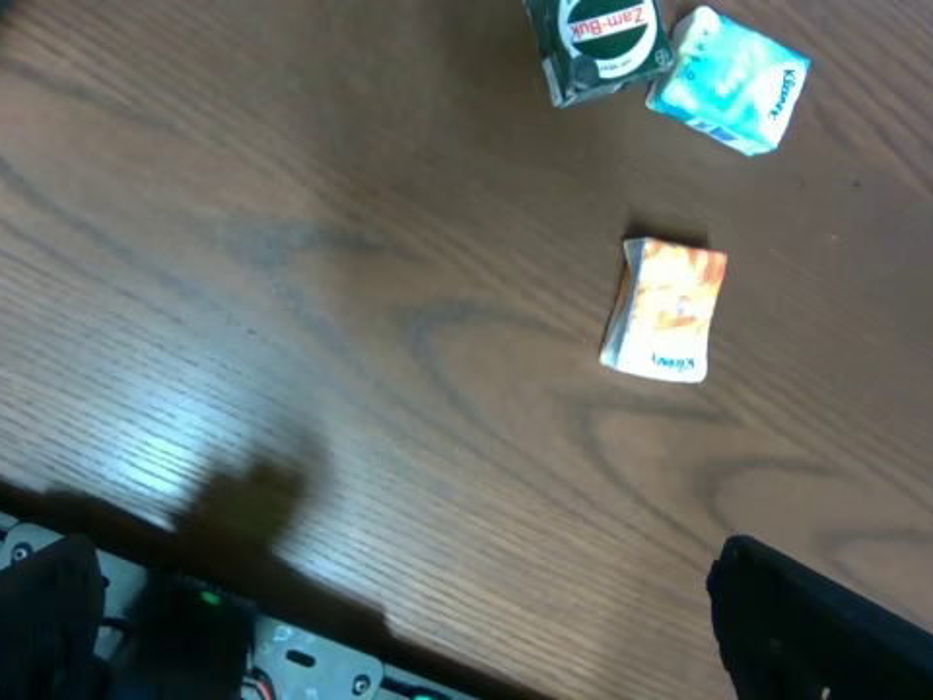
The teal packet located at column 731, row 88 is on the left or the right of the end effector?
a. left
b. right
b
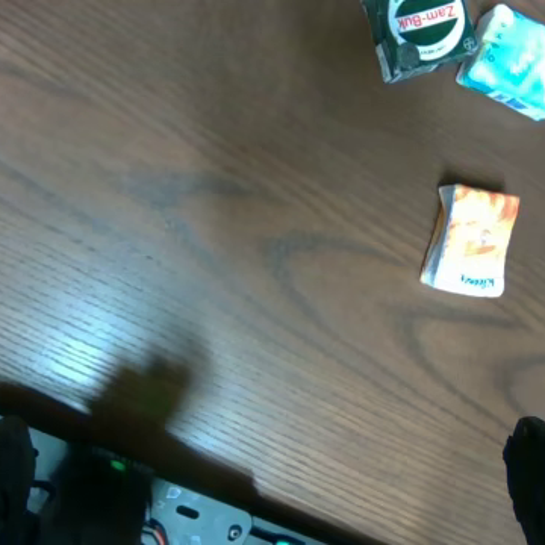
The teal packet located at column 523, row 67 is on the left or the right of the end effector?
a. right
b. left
a
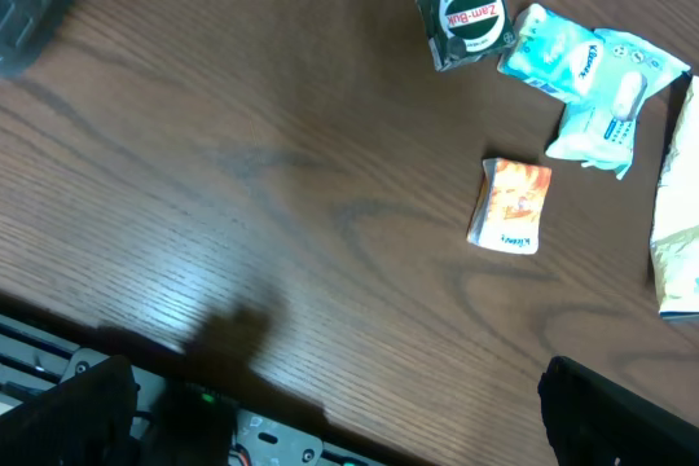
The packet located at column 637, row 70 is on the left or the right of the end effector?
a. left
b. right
b
